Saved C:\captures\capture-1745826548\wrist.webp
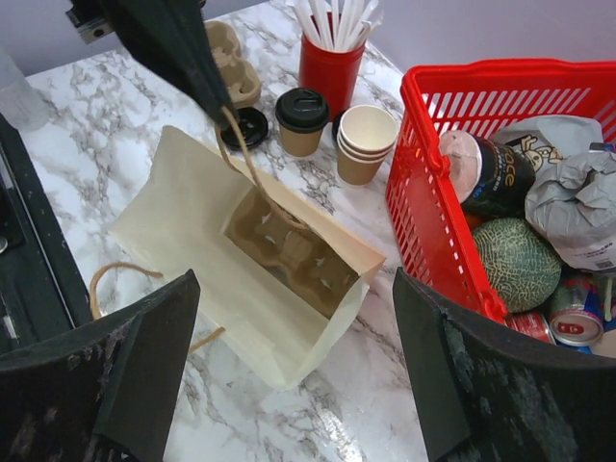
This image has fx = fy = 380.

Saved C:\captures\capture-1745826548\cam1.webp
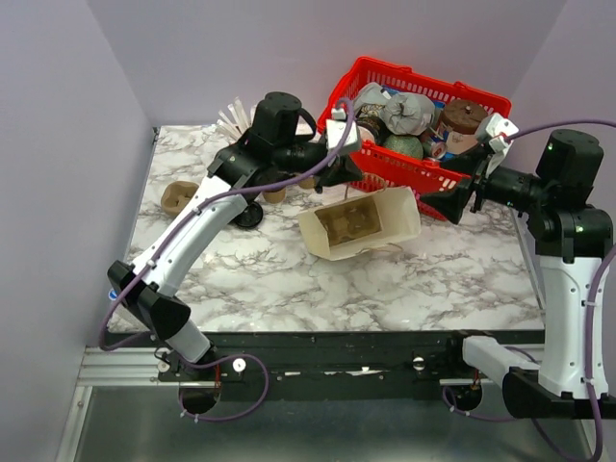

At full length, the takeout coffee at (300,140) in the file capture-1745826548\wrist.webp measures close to eleven centimetres.
